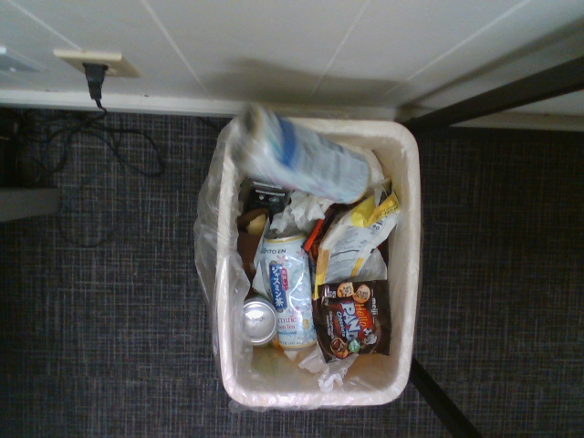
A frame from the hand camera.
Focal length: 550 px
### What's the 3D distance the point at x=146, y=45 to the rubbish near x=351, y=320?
roughly 15.2 in

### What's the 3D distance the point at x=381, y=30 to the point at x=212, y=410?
roughly 31.3 in

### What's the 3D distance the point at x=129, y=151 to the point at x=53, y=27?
roughly 19.0 in

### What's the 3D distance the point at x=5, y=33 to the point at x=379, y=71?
roughly 14.4 in

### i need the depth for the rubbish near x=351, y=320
I'd estimate 26.5 in.

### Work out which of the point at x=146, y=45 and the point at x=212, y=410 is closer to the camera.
It looks like the point at x=146, y=45 is nearer.

